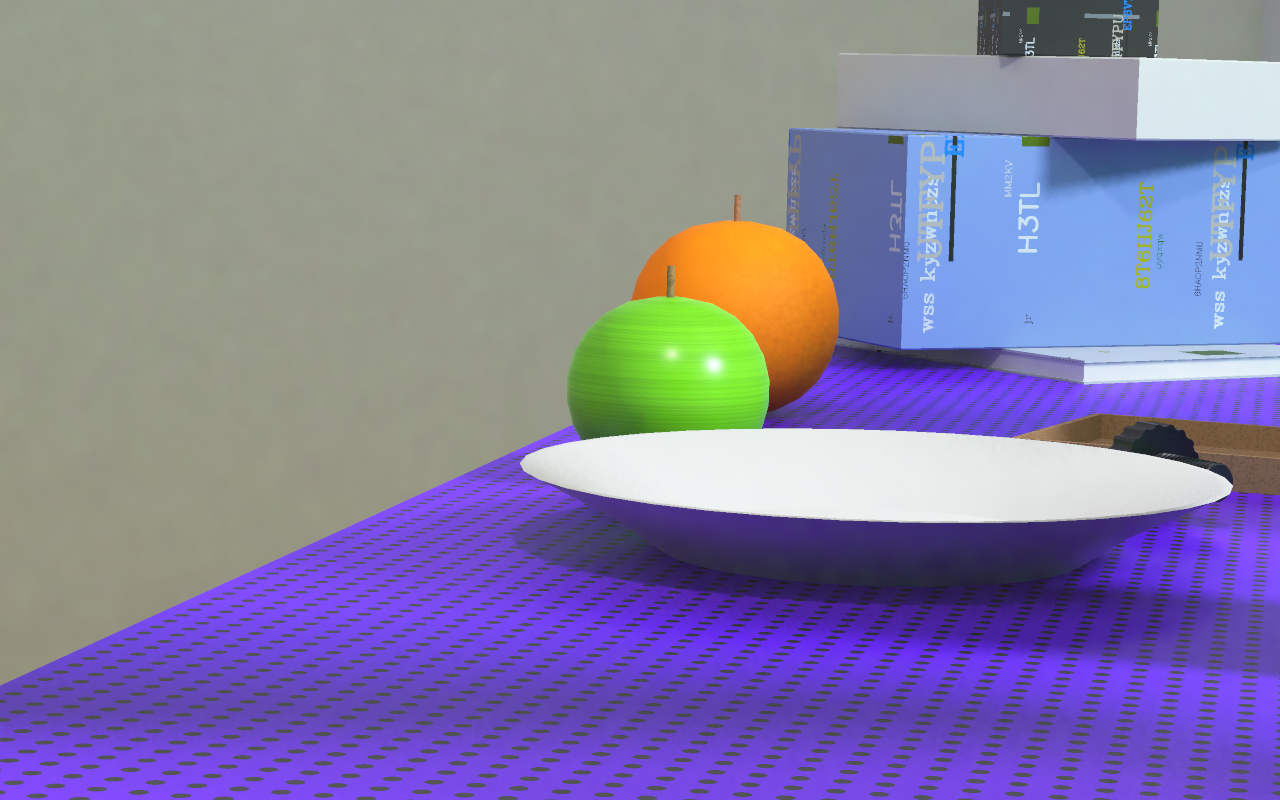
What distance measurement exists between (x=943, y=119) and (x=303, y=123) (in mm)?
2907

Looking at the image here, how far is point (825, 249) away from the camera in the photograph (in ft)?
4.649

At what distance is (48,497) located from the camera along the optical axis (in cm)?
408.2

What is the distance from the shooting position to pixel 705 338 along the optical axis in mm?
945

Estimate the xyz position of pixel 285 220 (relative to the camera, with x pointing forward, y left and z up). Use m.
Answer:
(4.246, 0.496, 0.251)

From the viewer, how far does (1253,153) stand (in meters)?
1.413

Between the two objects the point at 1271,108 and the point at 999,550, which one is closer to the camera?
the point at 999,550

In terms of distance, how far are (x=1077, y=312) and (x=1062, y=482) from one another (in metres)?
0.504

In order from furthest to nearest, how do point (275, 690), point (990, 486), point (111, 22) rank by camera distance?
point (111, 22), point (990, 486), point (275, 690)

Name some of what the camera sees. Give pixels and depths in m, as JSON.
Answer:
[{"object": "box", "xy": [1040, 238], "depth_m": 1.373}]

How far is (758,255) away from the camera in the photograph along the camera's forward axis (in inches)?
44.85

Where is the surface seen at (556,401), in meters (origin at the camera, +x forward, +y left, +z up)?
(4.539, 0.125, -0.002)

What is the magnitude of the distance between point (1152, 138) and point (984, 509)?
490mm

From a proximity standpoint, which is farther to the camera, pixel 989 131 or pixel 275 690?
pixel 989 131

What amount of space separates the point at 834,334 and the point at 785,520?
1.359ft

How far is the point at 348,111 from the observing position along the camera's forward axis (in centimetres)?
428.6

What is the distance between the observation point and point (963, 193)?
135.5cm

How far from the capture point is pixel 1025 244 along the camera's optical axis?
1.370 m
